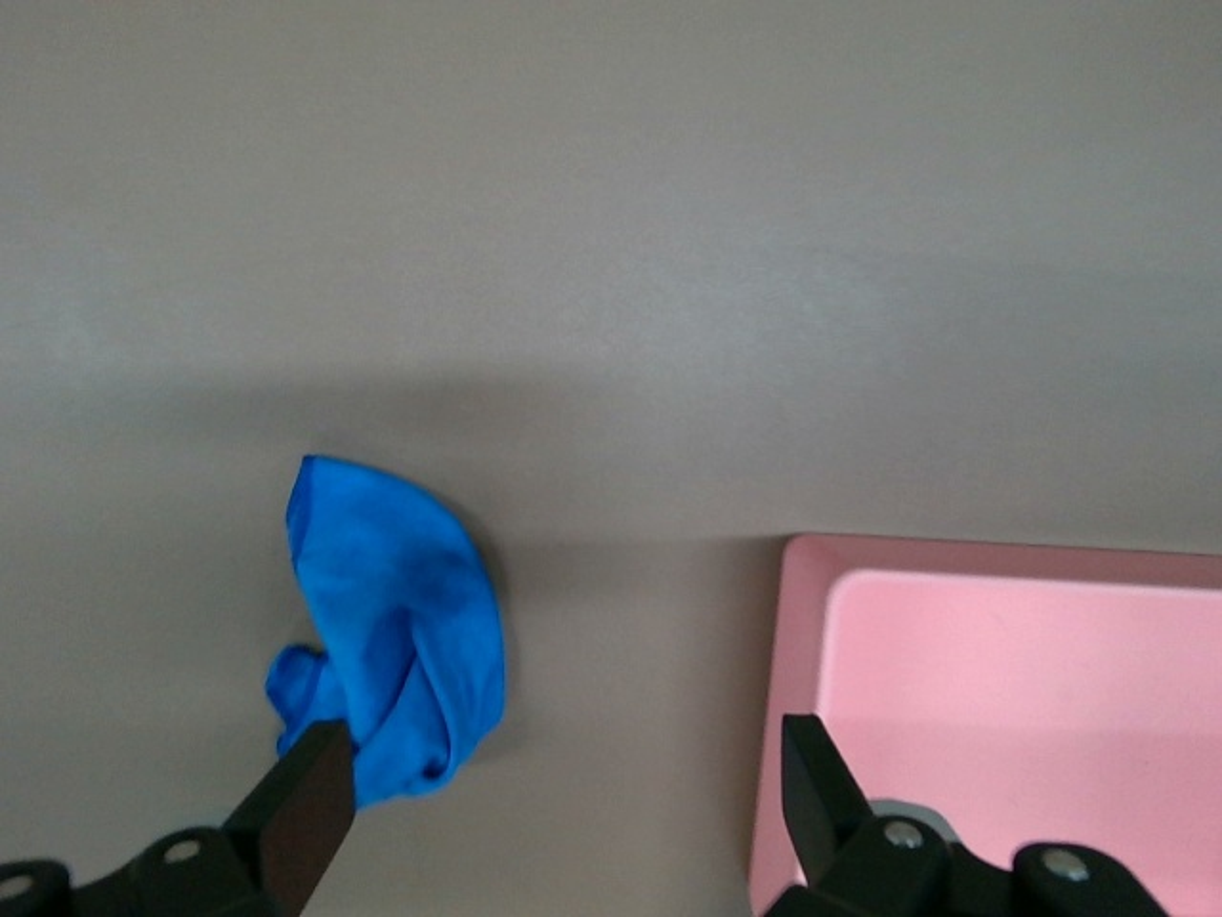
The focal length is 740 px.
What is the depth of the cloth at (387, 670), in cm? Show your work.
True size ≈ 16.3 cm
Opposite edges: (371, 803), (410, 484)
Size in pixels = √((410 - 371)² + (803 - 484)²) = 321 px
Distance from the camera = focal length · true size / size in pixels = 740 · 16.3 / 321 = 37.6 cm
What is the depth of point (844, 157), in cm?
37.1
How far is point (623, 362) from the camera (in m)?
0.38
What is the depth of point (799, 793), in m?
0.13
